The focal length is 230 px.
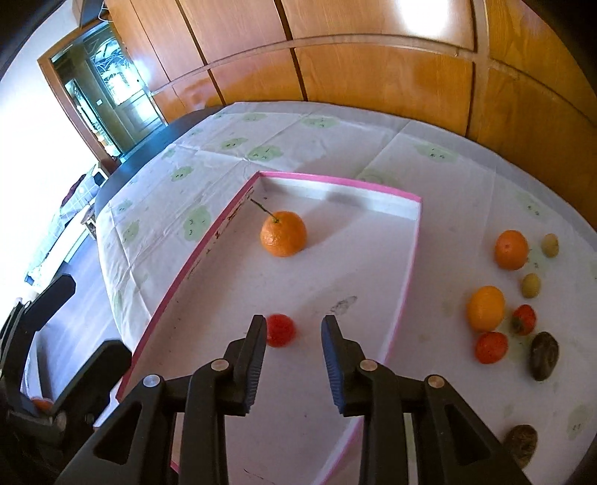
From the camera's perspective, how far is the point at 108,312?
25.7 centimetres

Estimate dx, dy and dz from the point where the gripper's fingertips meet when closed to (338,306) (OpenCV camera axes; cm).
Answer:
(3.4, -0.1, 4.6)

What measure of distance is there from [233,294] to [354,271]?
109 mm

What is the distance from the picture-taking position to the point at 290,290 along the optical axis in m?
0.193

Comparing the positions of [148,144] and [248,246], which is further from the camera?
[148,144]

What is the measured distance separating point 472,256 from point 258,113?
0.508 meters

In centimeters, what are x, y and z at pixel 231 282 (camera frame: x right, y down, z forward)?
(-5.9, 2.1, 21.1)

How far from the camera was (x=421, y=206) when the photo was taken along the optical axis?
17.3cm

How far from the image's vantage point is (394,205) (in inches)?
7.80

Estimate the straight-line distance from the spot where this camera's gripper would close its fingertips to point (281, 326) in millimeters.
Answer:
34

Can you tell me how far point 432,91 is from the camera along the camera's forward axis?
0.830 feet

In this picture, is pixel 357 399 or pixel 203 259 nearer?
pixel 357 399

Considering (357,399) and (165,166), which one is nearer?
(357,399)

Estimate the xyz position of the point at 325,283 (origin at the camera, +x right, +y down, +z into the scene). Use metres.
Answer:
(0.026, 0.019, 0.188)

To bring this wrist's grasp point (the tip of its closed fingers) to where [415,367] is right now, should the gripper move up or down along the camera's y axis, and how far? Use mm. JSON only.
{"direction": "down", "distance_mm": 43}

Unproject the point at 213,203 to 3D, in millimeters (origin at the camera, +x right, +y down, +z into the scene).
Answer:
(-110, -78, 293)

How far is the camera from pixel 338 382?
75 mm

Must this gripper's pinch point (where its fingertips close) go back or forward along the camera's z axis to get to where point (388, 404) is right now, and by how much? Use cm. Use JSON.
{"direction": "back", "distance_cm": 7.3}

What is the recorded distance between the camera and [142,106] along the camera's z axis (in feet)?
8.755

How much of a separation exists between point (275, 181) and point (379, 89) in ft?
0.984

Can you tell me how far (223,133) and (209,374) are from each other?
50.3cm

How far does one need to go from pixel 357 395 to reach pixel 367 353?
91 millimetres

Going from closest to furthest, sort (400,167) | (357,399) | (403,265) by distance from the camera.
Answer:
1. (357,399)
2. (403,265)
3. (400,167)

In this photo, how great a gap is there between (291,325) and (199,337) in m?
0.090

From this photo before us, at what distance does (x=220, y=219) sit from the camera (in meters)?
0.226

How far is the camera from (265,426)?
13.6cm

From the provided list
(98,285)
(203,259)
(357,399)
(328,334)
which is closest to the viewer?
(357,399)
